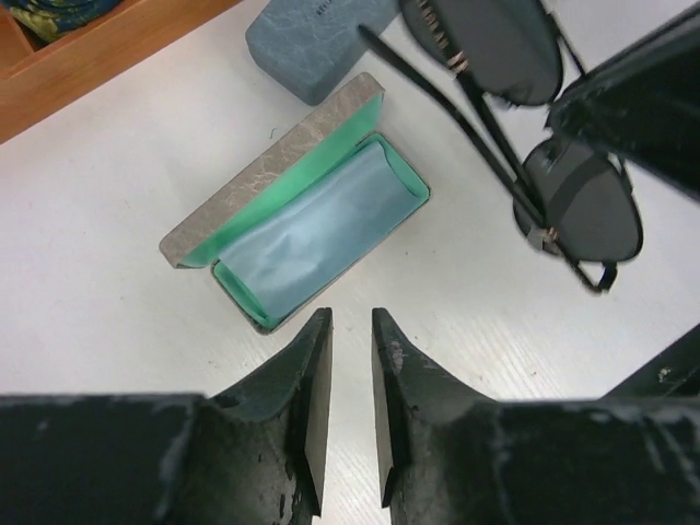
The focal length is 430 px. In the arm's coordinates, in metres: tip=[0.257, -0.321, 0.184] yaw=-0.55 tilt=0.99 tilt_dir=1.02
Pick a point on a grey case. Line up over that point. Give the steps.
Grey case: pixel (304, 43)
Spot straight below the gripper: (352, 312)
Error right in the picture ≈ -0.031 m
Error up in the picture ≈ 0.186 m
Picture right, in the arm's axes = (cos(yaw), sin(yaw)) = (cos(-0.55), sin(-0.55)) = (0.853, -0.523)
Picture up, in the arm's axes = (-sin(yaw), cos(yaw)) = (0.523, 0.853)
Move = error right × picture right + error up × picture up = -0.031 × (0.853, -0.523) + 0.186 × (0.523, 0.853) = (0.071, 0.175) m
Target = tip + move = (0.257, -0.321) + (0.071, 0.175) = (0.328, -0.146) m
Length of the move = √(0.071² + 0.175²) = 0.189 m
Already lined up (within 0.02 m)? 0.189 ≥ 0.02, so no
